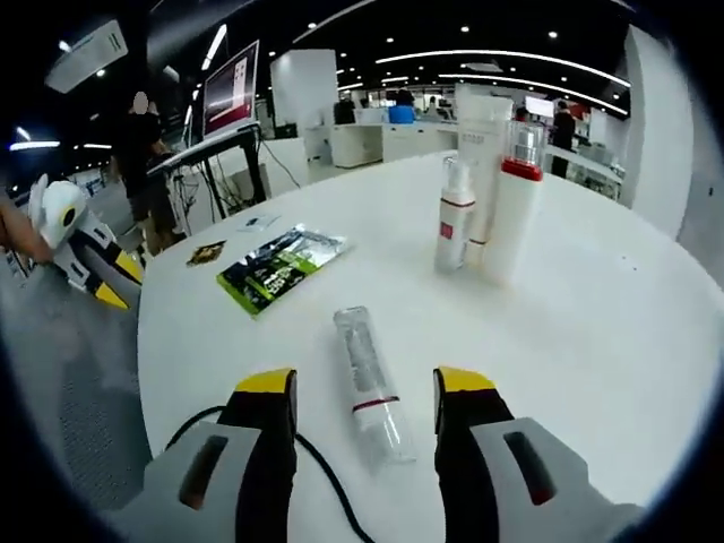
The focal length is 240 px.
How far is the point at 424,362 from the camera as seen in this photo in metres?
0.166

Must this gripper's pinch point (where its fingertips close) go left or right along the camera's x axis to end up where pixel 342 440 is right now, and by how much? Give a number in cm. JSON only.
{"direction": "left", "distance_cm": 2.5}

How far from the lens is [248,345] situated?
18.7 centimetres

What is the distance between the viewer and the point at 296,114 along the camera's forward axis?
3.596 meters

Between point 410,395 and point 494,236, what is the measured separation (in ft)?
0.534

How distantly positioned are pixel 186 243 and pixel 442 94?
574.7 centimetres

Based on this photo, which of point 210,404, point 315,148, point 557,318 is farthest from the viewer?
point 315,148

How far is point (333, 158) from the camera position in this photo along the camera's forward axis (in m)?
3.647

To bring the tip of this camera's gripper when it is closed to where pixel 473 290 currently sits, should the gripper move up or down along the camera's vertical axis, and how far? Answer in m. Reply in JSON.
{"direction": "up", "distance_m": 0.032}

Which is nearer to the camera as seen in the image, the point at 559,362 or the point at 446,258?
the point at 559,362

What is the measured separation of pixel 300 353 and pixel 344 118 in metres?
3.838

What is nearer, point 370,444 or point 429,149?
point 370,444

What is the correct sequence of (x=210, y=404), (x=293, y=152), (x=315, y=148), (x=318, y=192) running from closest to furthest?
(x=210, y=404)
(x=318, y=192)
(x=293, y=152)
(x=315, y=148)

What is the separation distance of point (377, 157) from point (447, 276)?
12.821 feet

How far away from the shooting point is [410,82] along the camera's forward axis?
171.59 inches

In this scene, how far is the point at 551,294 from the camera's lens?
7.98 inches

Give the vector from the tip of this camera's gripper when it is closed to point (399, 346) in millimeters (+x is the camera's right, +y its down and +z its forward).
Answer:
(17, 7, 53)

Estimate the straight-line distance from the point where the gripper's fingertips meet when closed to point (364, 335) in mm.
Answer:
37

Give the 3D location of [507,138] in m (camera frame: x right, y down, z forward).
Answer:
(0.127, -0.114, 0.161)

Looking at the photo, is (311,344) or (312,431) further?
(311,344)

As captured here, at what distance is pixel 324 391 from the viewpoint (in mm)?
152

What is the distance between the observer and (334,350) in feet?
0.597

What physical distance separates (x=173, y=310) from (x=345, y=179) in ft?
1.568

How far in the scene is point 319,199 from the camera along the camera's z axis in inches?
18.26

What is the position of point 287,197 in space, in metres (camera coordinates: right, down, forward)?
(-0.169, -0.156, 0.500)

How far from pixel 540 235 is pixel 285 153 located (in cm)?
198.6

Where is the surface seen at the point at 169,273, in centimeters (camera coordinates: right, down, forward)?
(-31.8, 1.0, 29.6)
